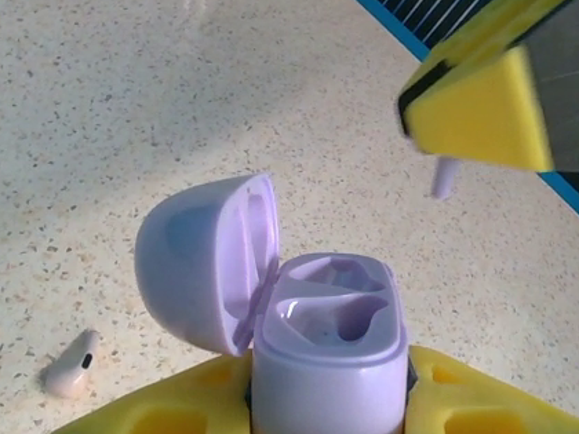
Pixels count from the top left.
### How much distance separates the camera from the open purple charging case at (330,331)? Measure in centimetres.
From where the picture was taken, the open purple charging case at (330,331) is about 7.7 centimeters away.

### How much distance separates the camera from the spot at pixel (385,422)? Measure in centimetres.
From where the picture was taken, the spot at pixel (385,422) is about 6.6 centimeters away.

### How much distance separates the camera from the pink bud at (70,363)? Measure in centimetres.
From where the picture was taken, the pink bud at (70,363) is about 24.3 centimeters away.

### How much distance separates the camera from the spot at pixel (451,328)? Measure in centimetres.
From where the picture was taken, the spot at pixel (451,328) is about 38.4 centimeters away.

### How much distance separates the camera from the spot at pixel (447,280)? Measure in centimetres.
From where the picture was taken, the spot at pixel (447,280) is about 41.4 centimeters away.

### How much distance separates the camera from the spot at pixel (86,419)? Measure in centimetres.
From where the picture was taken, the spot at pixel (86,419) is about 7.0 centimeters away.

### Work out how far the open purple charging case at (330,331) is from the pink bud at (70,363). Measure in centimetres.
From the open purple charging case at (330,331) to the pink bud at (70,363) it is 20.0 centimeters.

